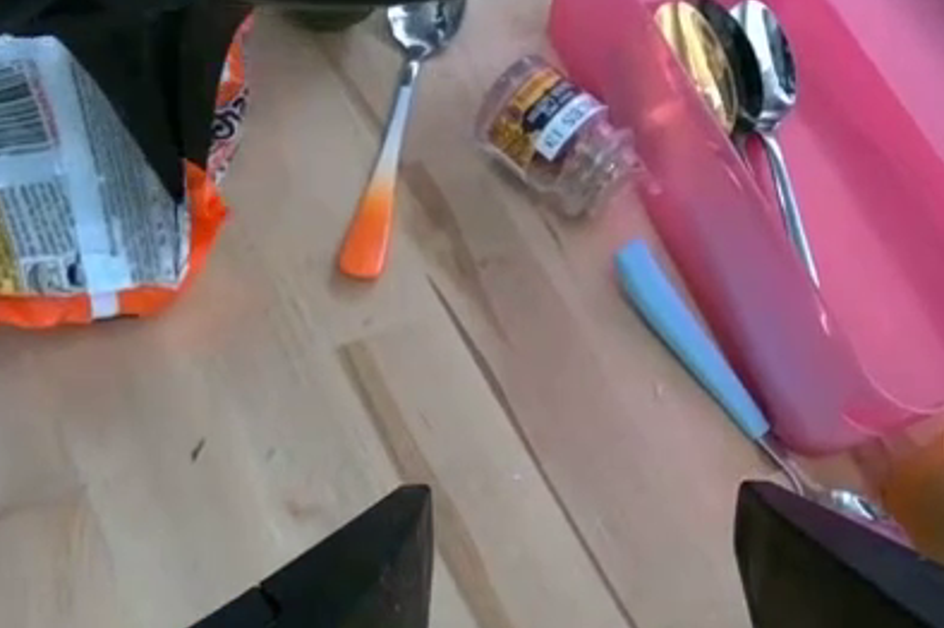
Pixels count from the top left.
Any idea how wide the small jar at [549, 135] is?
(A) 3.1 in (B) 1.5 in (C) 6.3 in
(B)
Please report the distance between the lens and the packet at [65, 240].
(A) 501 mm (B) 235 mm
(B)
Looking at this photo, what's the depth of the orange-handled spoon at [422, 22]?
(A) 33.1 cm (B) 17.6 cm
(A)
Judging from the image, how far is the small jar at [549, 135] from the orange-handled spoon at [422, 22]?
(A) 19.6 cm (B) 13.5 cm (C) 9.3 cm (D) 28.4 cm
(C)
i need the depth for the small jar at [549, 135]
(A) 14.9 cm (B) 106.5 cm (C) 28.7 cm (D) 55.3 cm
(C)
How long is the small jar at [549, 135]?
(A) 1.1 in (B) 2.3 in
(B)
